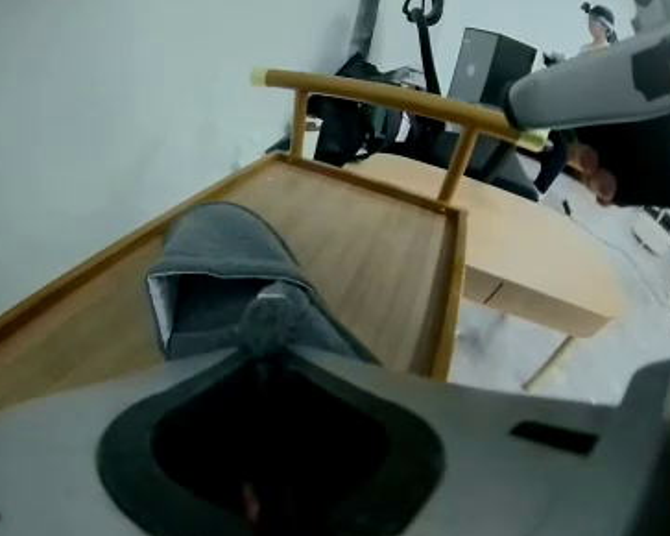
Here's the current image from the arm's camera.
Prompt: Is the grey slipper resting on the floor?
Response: No, it is on a wooden surface with a raised edge.

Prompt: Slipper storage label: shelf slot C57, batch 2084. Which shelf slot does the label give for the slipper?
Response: The label gives shelf slot C57.

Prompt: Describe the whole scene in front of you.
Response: You are looking at a grey slipper on a wooden shelf or tray with raised edges and a rail at its far end. Beyond it are a light wooden table, a dark box-shaped object and some black items, with a pale wall to the left. Part of another person is visible in the background, near the top right.

Prompt: Is it the case that the white wall at (x=30, y=10) is closer to the camera than point (x=95, y=76)? Return a boolean.
Response: True

Prompt: distance from point (x=488, y=43) to point (x=155, y=28)? Give it in cm. A rough figure will do. Leave out the unit.
Response: 210

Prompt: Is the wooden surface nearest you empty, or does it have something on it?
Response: Something is on it

